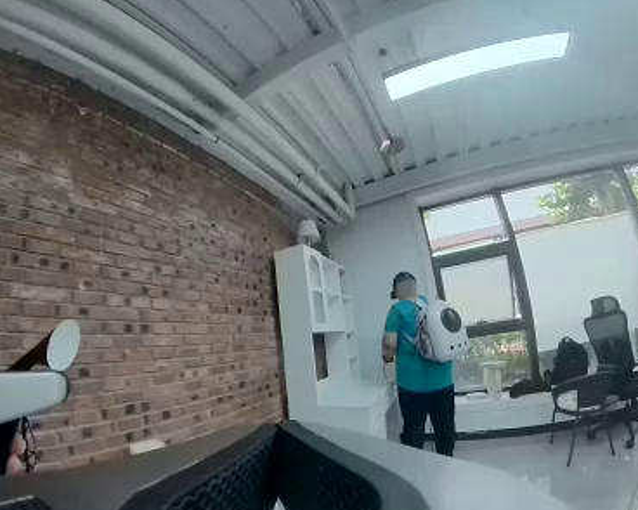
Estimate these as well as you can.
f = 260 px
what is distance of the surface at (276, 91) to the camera 150.9 centimeters.
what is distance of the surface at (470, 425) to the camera 196.9 centimeters.
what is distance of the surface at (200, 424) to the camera 106.8 centimeters.
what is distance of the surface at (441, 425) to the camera 163.7 centimeters.
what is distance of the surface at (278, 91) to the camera 151.1 centimeters.
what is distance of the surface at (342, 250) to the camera 302.3 centimeters.
